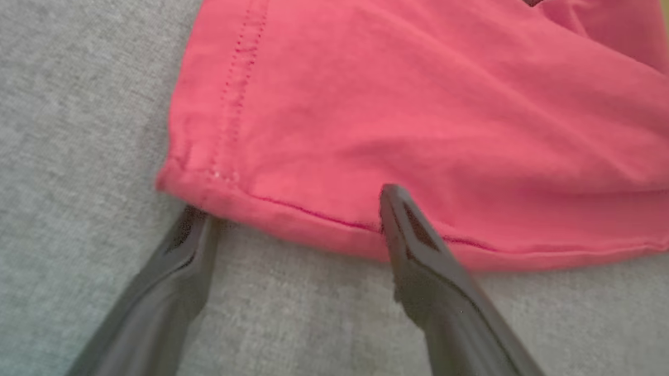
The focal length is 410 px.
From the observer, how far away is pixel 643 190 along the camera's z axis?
16.3cm

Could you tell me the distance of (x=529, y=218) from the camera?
0.142m

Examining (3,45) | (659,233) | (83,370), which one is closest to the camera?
(83,370)

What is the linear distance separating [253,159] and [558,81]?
126 mm

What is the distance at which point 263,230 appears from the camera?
0.313ft

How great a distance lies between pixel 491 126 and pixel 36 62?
13.4 cm

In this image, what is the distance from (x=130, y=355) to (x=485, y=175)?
10.9 cm

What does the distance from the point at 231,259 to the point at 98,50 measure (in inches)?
2.49

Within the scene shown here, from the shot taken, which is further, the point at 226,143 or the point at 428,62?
the point at 428,62

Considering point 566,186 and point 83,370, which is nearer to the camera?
point 83,370

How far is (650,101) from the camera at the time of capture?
0.163 meters

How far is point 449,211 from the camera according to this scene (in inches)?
5.00

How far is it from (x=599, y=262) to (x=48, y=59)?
0.188 m

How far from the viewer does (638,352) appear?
15.3 cm

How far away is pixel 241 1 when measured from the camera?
11.8 cm

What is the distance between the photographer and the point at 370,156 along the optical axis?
11.8 centimetres

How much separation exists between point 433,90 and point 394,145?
3.0 cm

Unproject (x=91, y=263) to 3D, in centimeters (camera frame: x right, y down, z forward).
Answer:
(-4.9, 1.5, 7.8)

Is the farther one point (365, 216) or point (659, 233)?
point (659, 233)

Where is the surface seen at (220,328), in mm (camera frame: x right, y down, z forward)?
(-25, 30, 87)

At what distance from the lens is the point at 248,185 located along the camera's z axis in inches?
3.73

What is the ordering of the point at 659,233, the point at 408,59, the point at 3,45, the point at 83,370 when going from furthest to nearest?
the point at 659,233 → the point at 408,59 → the point at 3,45 → the point at 83,370

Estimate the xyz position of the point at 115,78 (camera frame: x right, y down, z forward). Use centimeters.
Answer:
(-5.5, -2.8, 9.6)
